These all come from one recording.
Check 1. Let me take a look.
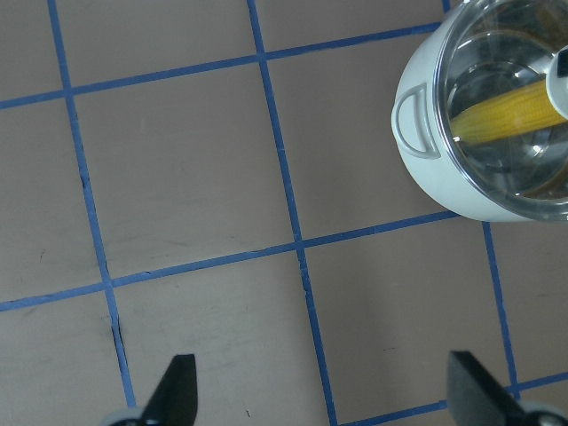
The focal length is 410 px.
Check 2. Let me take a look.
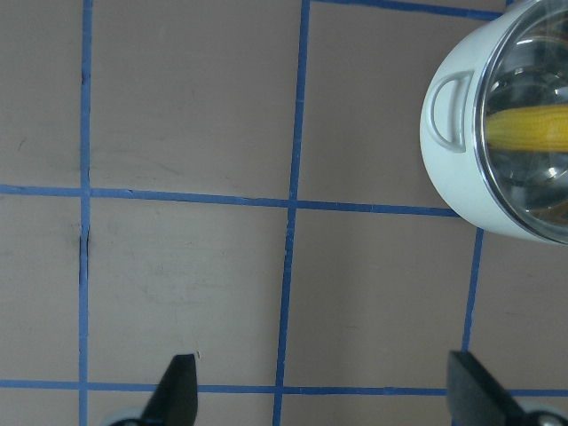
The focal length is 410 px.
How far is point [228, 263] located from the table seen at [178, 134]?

16.3 centimeters

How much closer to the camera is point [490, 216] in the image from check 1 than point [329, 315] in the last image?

7.8 centimeters

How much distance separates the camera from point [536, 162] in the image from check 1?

48.2 centimeters

